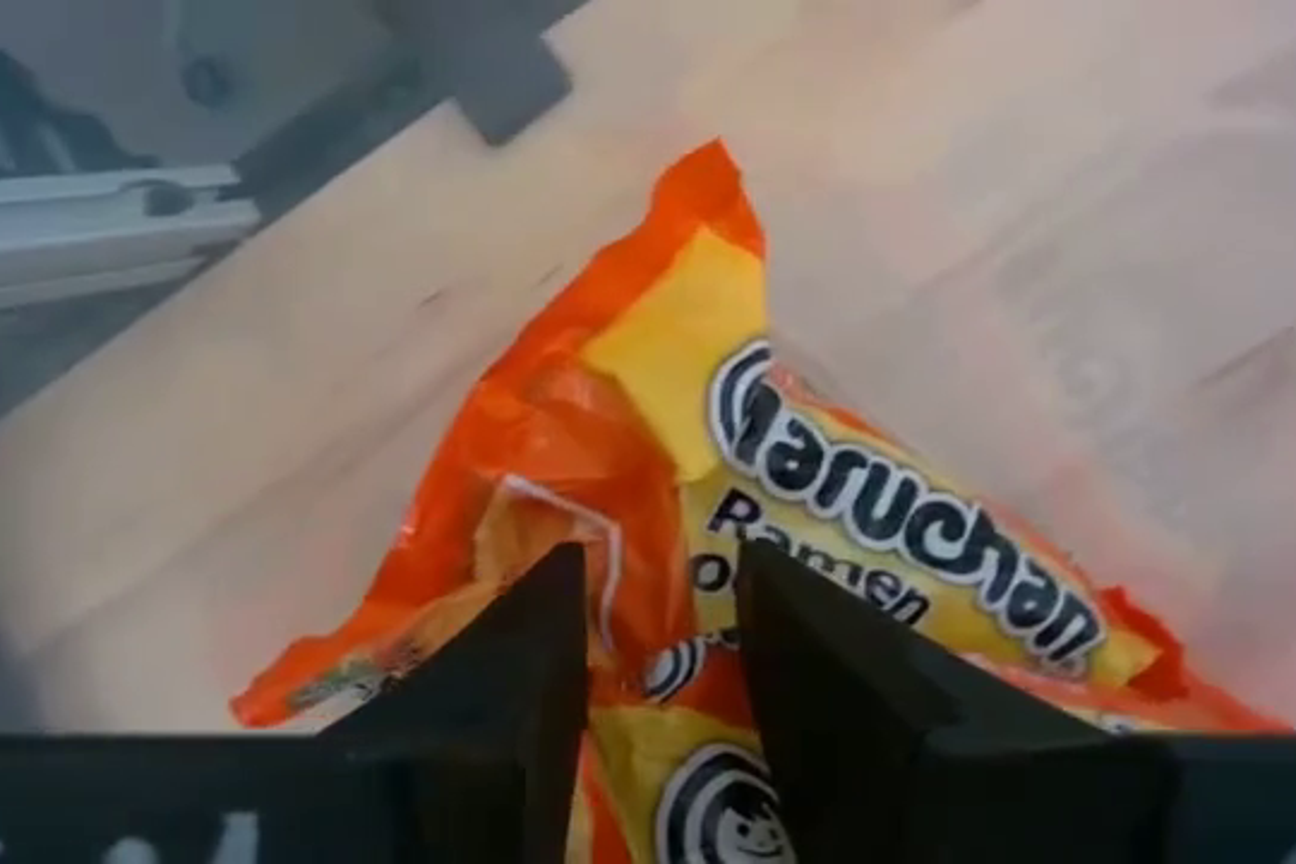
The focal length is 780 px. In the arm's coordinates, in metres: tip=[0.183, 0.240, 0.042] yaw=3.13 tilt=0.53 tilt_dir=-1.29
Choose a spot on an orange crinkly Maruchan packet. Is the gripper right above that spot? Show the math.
Orange crinkly Maruchan packet: at (843, 519)
Where the gripper would land: (670, 571)
Gap right in the image ≈ 0.023 m
Gap up in the image ≈ 0.007 m
Image right, in the arm's axes = (cos(yaw), sin(yaw)) = (cos(3.13), sin(3.13)) = (-1.000, 0.012)
Image up, in the arm's axes = (-sin(yaw), cos(yaw)) = (-0.012, -1.000)
Move = gap right * image right + gap up * image up = 0.023 * (-1.000, 0.012) + 0.007 * (-0.012, -1.000) = (-0.023, -0.007) m
Goal = tip + move = (0.183, 0.240) + (-0.023, -0.007) = (0.160, 0.233) m
Length of the move = sqrt((-0.023)^2 + (-0.007)^2) = 0.024 m
Lined up (within 0.02 m)? 0.024 >= 0.02, so no
